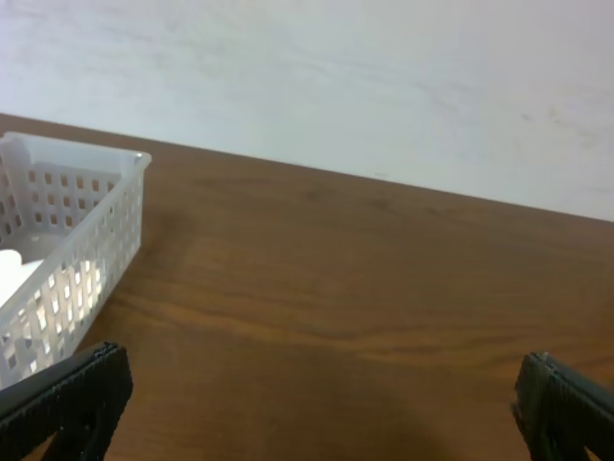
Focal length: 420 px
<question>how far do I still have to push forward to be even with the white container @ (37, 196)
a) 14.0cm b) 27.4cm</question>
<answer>b)</answer>
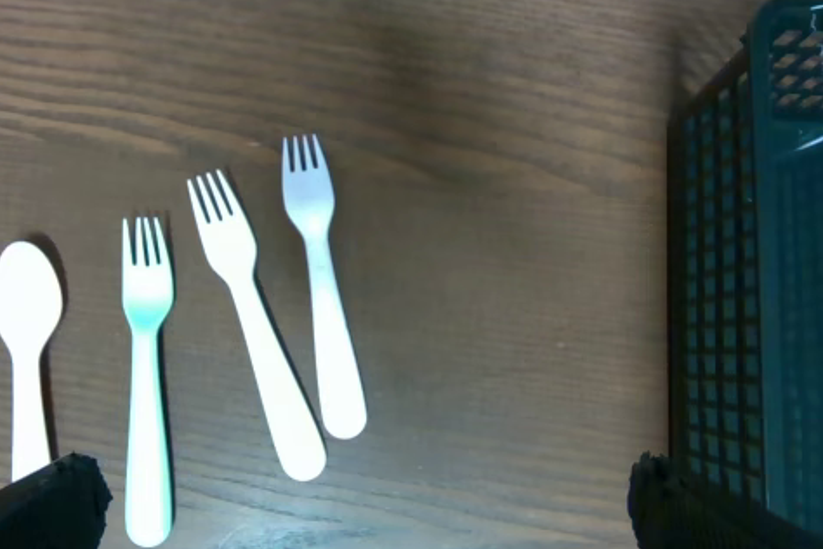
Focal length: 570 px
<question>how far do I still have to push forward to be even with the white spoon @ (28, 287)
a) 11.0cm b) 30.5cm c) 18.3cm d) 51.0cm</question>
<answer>c)</answer>
